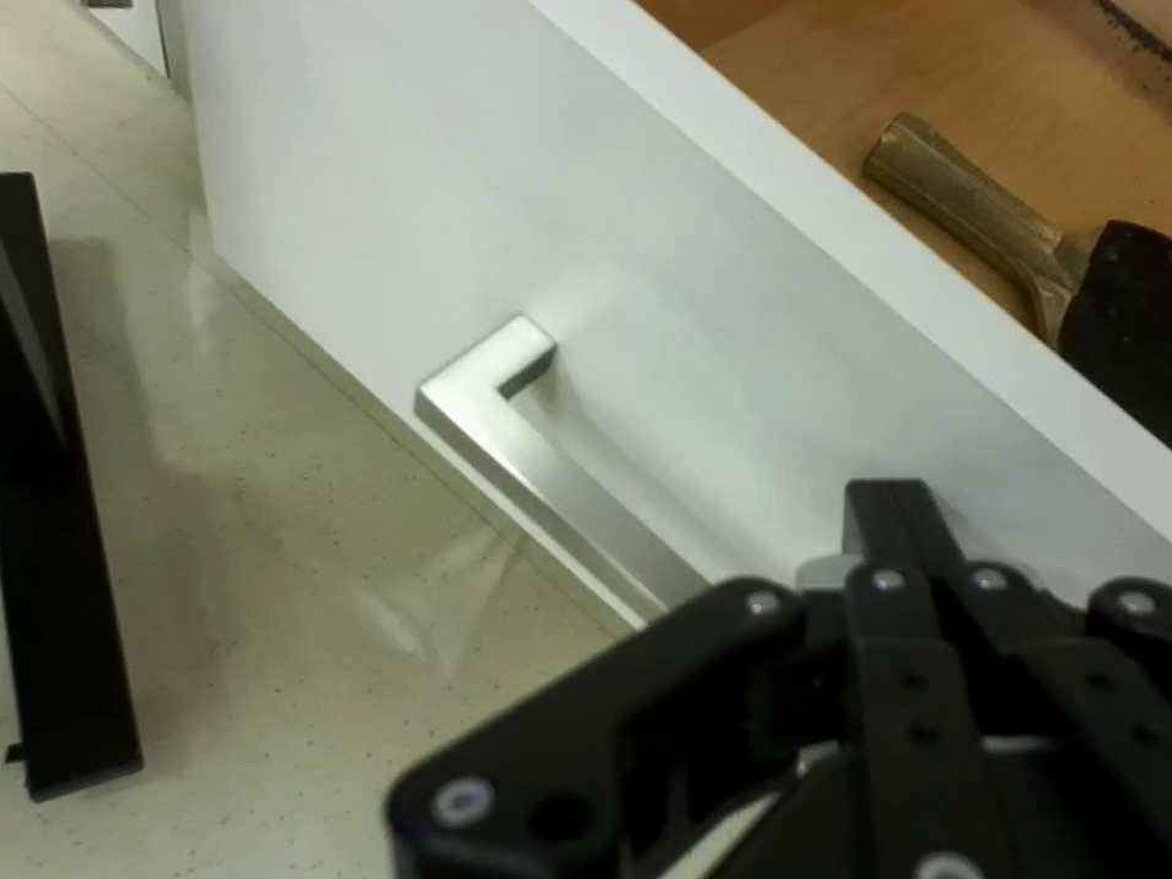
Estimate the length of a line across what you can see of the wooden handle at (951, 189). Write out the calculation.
Physical size ≈ 10.1 cm
Endpoints: (885, 129), (1069, 297)
Size in pixels = √((1069 − 885)² + (297 − 129)²) = 249 px
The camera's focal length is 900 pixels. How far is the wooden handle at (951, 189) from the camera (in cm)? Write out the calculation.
Distance = focal length × physical size ÷ size in pixels = 900 × 10.1 ÷ 249 = 36.5 cm
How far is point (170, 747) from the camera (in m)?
0.78
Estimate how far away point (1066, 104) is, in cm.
47.0
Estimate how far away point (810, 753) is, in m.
0.13
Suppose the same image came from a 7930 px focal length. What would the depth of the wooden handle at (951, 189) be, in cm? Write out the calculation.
Distance = focal length × physical size ÷ size in pixels = 7930 × 10.1 ÷ 249 = 321.7 cm
